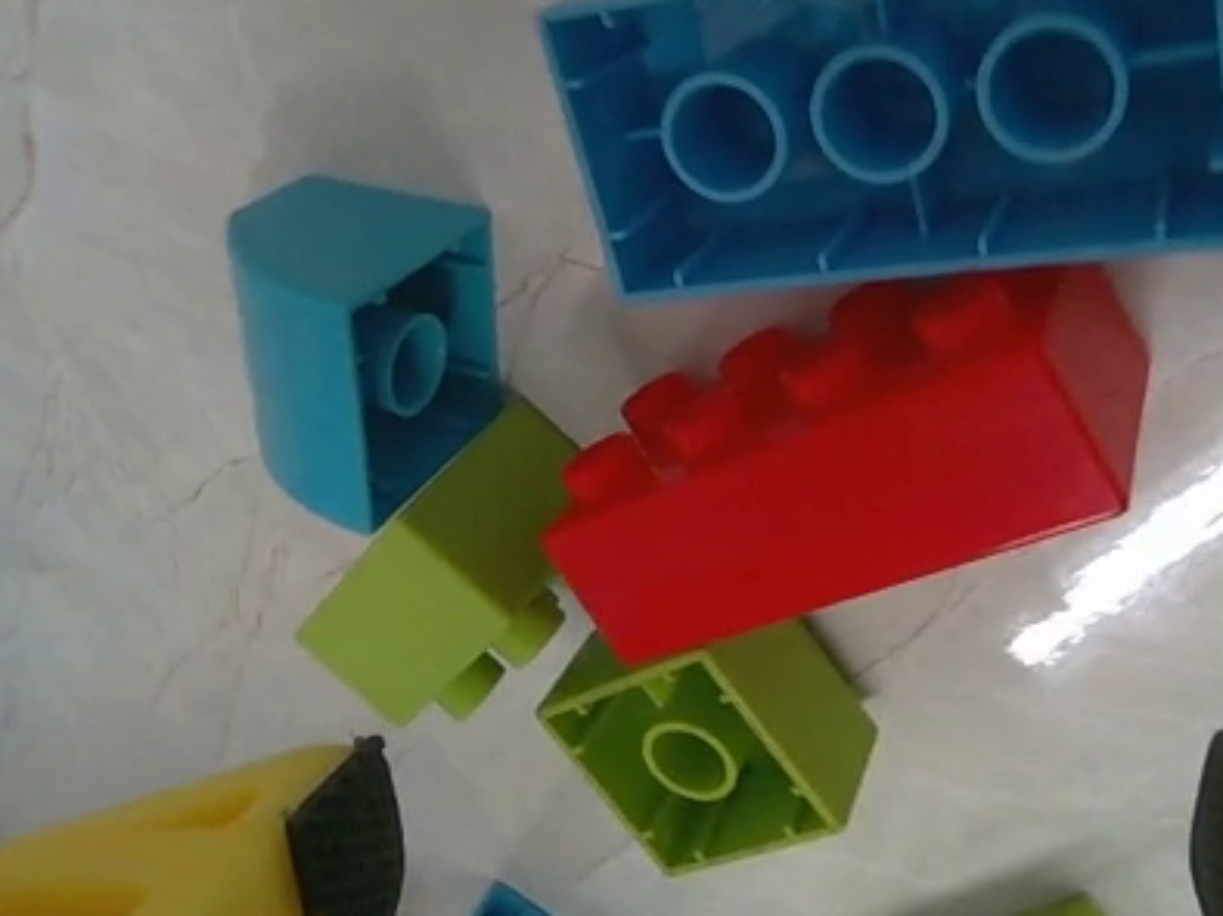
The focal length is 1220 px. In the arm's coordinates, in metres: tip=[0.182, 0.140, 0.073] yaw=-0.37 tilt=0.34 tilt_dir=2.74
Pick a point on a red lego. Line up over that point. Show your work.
Red lego: pixel (957, 423)
Spot straight below the gripper: (906, 551)
Error right in the image ~ 0.005 m
Error up in the image ~ 0.016 m
Image right, in the arm's axes = (cos(yaw), sin(yaw)) = (cos(-0.37), sin(-0.37)) = (0.932, -0.362)
Image up, in the arm's axes = (-sin(yaw), cos(yaw)) = (0.362, 0.932)
Move = error right * image right + error up * image up = 0.005 * (0.932, -0.362) + 0.016 * (0.362, 0.932) = (0.010, 0.013) m
Target = tip + move = (0.182, 0.140) + (0.010, 0.013) = (0.192, 0.153) m
Distance to move = sqrt(0.010**2 + 0.013**2) = 0.016 m
Lined up before moving (within 0.02 m)? 0.016 < 0.02, so yes
